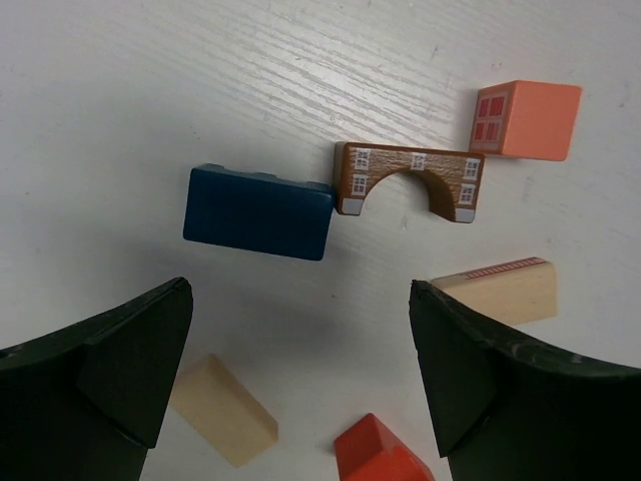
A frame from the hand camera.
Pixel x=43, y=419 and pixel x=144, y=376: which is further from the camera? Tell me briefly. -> Looking at pixel x=43, y=419 and pixel x=144, y=376, the one further back is pixel x=144, y=376.
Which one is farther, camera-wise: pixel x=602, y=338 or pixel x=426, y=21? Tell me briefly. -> Of the two, pixel x=602, y=338 and pixel x=426, y=21, the farther is pixel x=602, y=338.
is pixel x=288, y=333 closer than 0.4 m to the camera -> Yep
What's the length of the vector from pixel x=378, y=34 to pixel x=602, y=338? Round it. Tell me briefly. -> A straight line from pixel x=378, y=34 to pixel x=602, y=338 would be 0.21 m long.
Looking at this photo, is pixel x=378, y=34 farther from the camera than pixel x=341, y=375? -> Nope
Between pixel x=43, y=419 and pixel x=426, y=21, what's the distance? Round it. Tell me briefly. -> A string stretched from pixel x=43, y=419 to pixel x=426, y=21 would measure 0.19 m.
